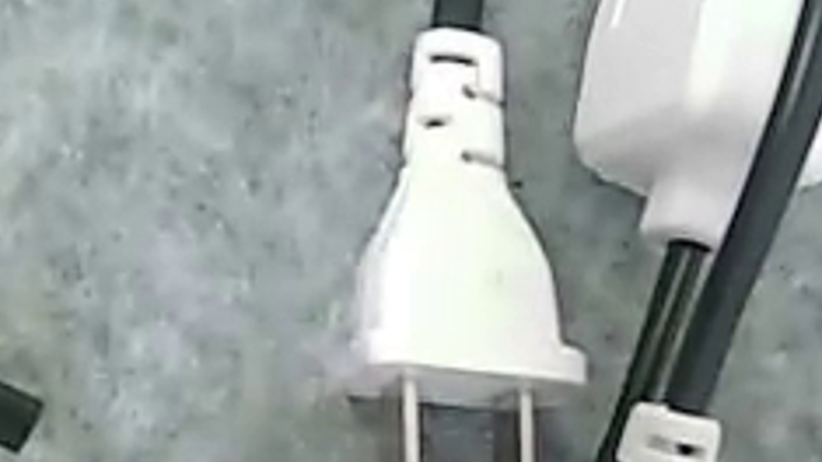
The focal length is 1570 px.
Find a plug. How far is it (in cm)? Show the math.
Pixel: (466, 285)
Edges: (355, 283), (554, 283)
Apparent size = 554 - 355 = 199 px
Physical size ~ 2.0 cm
Depth = focal length * physical size / apparent size = 1570 * 2.0 / 199 = 15.8 cm
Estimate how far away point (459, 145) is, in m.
0.157
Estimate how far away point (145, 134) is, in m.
0.152
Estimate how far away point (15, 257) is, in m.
0.146
